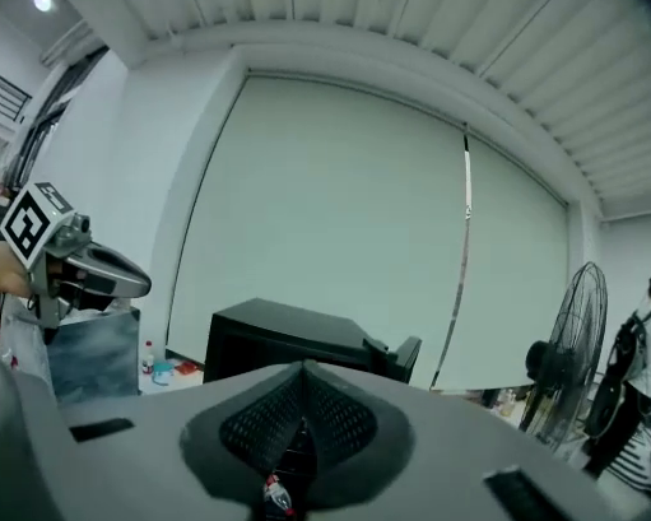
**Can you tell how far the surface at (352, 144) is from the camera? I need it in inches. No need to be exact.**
41 in

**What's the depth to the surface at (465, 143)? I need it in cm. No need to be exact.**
115 cm

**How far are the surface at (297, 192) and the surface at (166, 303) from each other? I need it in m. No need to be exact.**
0.98 m

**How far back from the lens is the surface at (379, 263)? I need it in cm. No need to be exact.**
103 cm

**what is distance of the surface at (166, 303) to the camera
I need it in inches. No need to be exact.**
34 in

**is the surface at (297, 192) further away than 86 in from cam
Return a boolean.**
false

